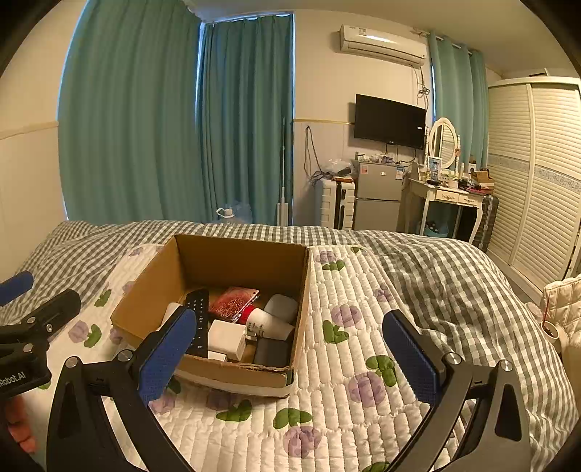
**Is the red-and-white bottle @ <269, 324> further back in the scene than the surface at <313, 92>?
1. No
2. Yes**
1

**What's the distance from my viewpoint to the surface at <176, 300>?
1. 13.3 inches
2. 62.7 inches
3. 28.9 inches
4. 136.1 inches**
1

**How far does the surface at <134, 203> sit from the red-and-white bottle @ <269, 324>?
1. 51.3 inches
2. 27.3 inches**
1

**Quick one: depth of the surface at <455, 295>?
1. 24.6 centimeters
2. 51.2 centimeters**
1

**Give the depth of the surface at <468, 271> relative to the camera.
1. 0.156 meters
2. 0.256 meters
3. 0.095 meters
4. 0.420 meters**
2

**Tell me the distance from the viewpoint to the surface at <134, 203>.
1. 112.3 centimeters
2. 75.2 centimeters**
1

